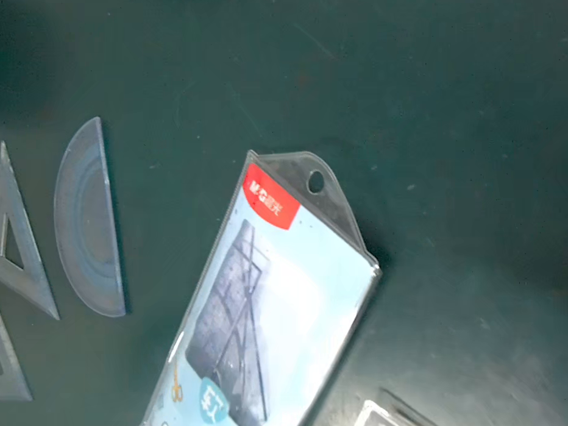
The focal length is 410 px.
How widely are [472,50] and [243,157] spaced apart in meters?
0.114

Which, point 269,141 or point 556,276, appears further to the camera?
point 269,141

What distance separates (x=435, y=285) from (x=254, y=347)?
3.50 inches

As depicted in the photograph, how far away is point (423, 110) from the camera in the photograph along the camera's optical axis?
0.491 ft

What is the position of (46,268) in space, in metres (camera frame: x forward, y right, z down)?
(0.323, -0.144, 0.035)

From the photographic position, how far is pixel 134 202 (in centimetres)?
26.3

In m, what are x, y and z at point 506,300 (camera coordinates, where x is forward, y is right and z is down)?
(0.125, 0.075, 0.028)

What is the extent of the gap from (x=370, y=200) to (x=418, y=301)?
43mm

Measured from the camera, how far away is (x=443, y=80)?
0.145m

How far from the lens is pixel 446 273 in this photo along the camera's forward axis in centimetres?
14.1

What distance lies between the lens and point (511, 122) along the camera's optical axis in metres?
0.127

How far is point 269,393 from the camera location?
0.605 ft

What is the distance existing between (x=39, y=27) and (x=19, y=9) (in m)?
0.029

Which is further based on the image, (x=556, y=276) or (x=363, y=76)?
(x=363, y=76)

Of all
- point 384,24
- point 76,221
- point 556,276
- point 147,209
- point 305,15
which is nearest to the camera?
point 556,276

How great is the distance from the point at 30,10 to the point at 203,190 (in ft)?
0.644

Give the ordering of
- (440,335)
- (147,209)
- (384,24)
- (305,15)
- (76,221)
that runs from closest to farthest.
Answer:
(440,335)
(384,24)
(305,15)
(147,209)
(76,221)

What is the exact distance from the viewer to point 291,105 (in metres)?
0.192

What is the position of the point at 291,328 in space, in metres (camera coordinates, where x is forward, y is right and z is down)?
(0.180, 0.005, 0.046)

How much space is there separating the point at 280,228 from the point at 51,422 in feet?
0.745

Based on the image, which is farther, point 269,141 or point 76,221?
point 76,221

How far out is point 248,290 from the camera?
0.198 metres

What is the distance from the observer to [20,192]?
0.344 metres
